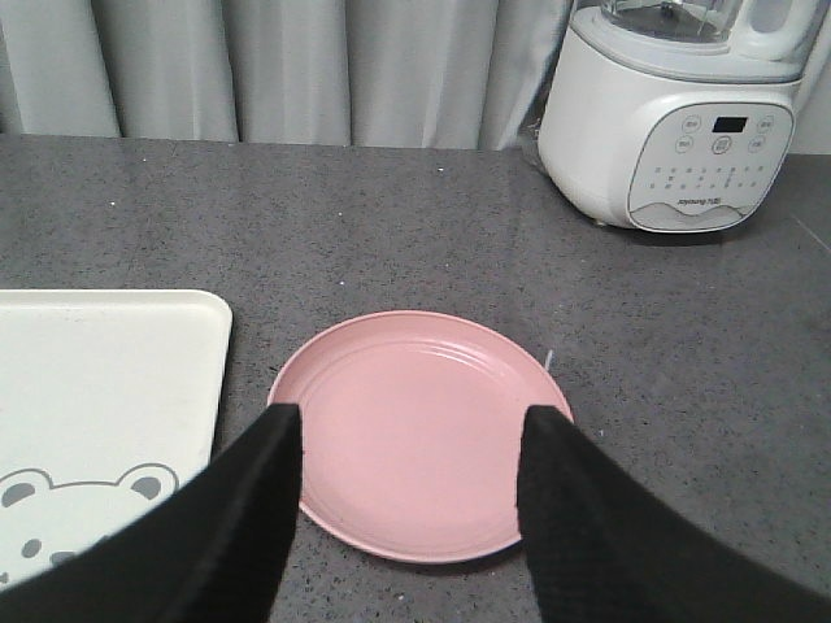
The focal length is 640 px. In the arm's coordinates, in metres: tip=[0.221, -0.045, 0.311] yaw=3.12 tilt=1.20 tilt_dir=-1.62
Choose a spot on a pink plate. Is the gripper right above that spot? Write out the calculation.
Pink plate: at (413, 399)
Where the gripper would land: below the picture
Gap right in the picture ~ 0.026 m
Gap up in the picture ~ 0.213 m
Picture right, in the arm's axes = (cos(yaw), sin(yaw)) = (cos(3.12), sin(3.12)) = (-1.000, 0.022)
Picture up, in the arm's axes = (-sin(yaw), cos(yaw)) = (-0.022, -1.000)
Move = gap right * picture right + gap up * picture up = 0.026 * (-1.000, 0.022) + 0.213 * (-0.022, -1.000) = (-0.031, -0.212) m
Target = tip + move = (0.221, -0.045) + (-0.031, -0.212) = (0.190, -0.257) m
Distance to move = sqrt((-0.031)**2 + (-0.212)**2) = 0.214 m
Lined up (within 0.02 m)? 0.214 >= 0.02, so no
